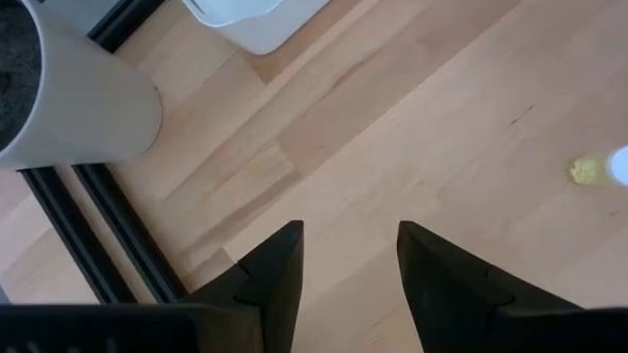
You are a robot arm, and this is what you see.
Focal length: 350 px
1. Based on this photo, what's the distance between the plant pot at [52, 88] and the point at [403, 93] in millimetres?
263
2. Where along the depth axis is the point at [526, 214], counting from the camera in millimetres?
279
3. The point at [354, 102] and the plant pot at [52, 88]: which one is nearer to the camera?
plant pot at [52, 88]
4. If I'm looking through this camera, how far away is the point at [403, 93] in millimetres?
305
